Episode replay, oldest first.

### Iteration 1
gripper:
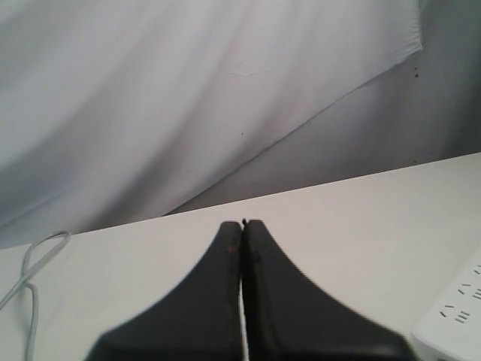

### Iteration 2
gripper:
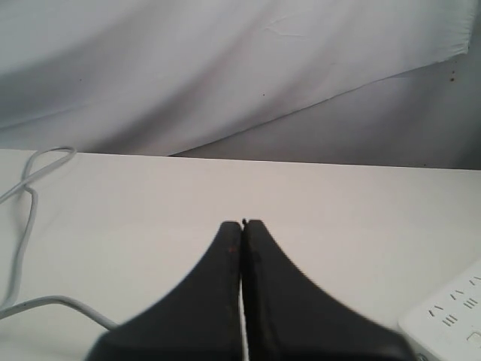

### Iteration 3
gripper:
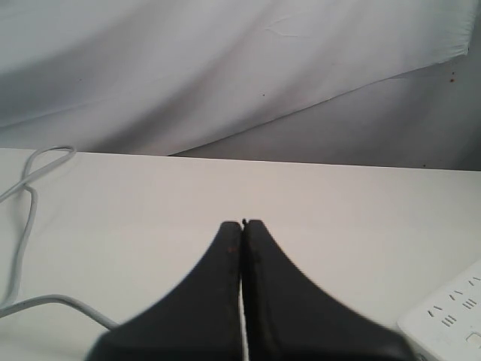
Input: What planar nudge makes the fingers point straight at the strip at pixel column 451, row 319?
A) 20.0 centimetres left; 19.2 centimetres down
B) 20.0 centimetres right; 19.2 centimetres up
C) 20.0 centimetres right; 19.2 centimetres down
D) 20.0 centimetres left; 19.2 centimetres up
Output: C
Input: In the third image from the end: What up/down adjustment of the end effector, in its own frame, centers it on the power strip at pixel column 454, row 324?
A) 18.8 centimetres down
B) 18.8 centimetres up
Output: A
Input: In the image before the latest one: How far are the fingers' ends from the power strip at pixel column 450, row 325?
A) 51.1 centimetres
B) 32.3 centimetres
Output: B
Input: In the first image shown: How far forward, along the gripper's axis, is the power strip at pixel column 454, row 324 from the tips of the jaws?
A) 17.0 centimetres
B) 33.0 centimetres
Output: A
